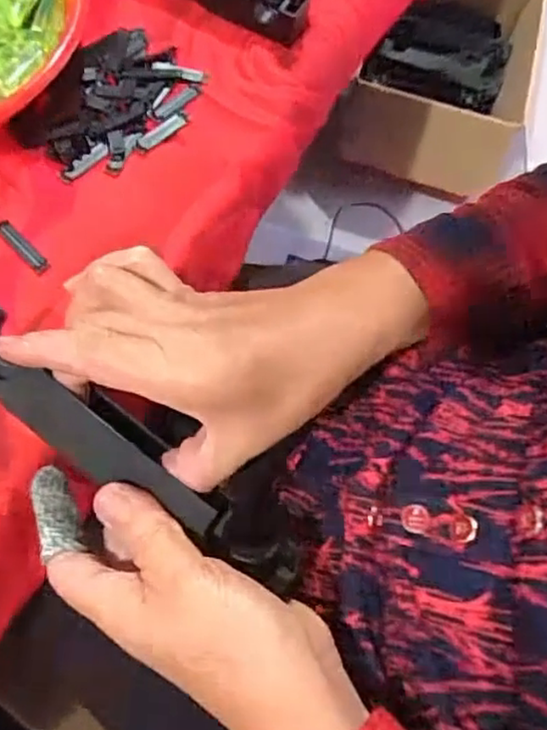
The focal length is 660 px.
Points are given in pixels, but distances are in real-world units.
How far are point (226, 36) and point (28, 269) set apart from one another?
0.234 m

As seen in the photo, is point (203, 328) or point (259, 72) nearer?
point (203, 328)

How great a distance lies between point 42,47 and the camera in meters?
0.402

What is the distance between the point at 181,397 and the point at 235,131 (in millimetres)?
238

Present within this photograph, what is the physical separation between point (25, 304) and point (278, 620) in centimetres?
22.2

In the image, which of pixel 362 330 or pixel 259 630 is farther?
pixel 362 330

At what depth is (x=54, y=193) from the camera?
1.308 feet

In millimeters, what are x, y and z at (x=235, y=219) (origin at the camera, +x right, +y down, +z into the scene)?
(-27, -98, 436)

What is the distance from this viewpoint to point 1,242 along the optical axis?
15.09 inches

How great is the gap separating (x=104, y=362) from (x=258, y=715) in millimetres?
146

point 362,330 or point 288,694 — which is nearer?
point 288,694

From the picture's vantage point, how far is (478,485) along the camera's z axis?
0.309 m

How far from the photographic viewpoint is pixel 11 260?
38.0 cm

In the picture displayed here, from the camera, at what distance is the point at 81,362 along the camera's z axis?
275 mm

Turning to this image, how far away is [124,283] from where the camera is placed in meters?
0.298

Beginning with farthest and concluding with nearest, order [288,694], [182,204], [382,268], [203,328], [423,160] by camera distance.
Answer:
1. [423,160]
2. [182,204]
3. [382,268]
4. [203,328]
5. [288,694]

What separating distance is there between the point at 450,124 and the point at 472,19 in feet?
1.204

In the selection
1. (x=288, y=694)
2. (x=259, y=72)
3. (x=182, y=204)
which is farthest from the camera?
(x=259, y=72)

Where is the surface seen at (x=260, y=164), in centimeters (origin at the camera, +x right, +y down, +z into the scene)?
(-1.0, -13.9, 44.9)

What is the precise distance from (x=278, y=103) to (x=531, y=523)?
32.2 cm

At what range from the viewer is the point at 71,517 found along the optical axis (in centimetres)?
32.0

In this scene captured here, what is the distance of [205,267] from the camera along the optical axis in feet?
1.361

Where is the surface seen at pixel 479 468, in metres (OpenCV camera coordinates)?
(0.086, 0.043, 0.311)
